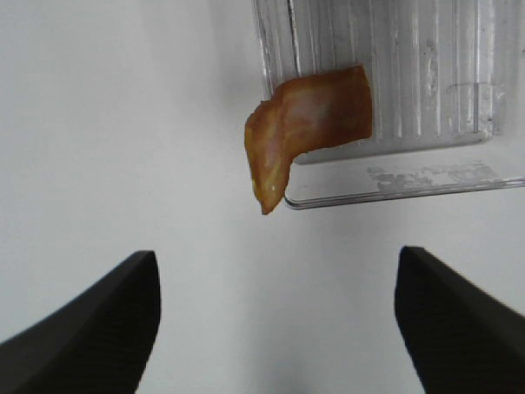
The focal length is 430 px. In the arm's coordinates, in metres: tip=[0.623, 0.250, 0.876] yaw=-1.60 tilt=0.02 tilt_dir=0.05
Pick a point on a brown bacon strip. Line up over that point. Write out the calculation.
Brown bacon strip: at (304, 129)
Going straight down, the gripper lands at: (274, 191)
Offset right in the image ≈ 0.018 m
Offset up in the image ≈ 0.009 m
Image right, in the arm's axes = (cos(yaw), sin(yaw)) = (cos(-1.60), sin(-1.60)) = (-0.029, -1.000)
Image up, in the arm's axes = (-sin(yaw), cos(yaw)) = (1.000, -0.029)
Move = offset right × image right + offset up × image up = 0.018 × (-0.029, -1.000) + 0.009 × (1.000, -0.029) = (0.008, -0.018) m
Goal = tip + move = (0.623, 0.250) + (0.008, -0.018) = (0.631, 0.232) m
Distance to move = √(0.008² + (-0.018)²) = 0.01970 m
Lined up already (within 0.02 m)? 0.01970 < 0.02, so yes
